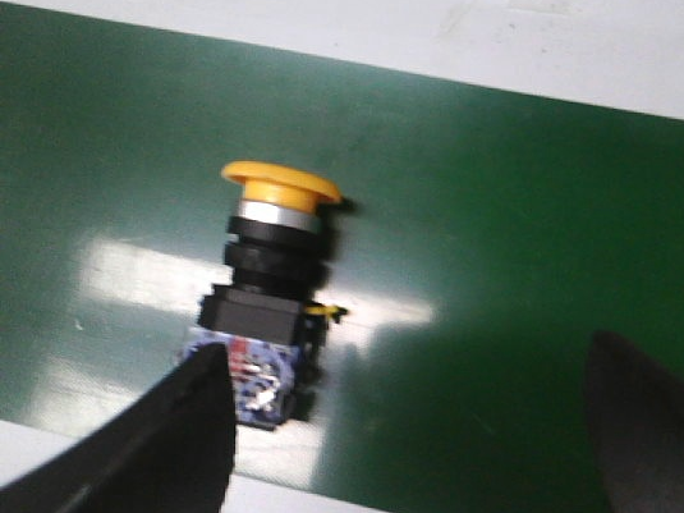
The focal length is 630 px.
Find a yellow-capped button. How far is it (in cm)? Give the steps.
Position in the image: (279, 184)
Edge pixels: (221, 172), (341, 200)
Apparent size = sqrt((341 - 221)**2 + (200 - 172)**2) = 123 px
Actual size ~ 3.8 cm
Distance = focal length * actual size / apparent size = 630 * 3.8 / 123 = 19.5 cm
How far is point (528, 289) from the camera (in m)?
0.216
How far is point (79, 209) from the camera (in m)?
0.227
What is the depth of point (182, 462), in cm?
9.0
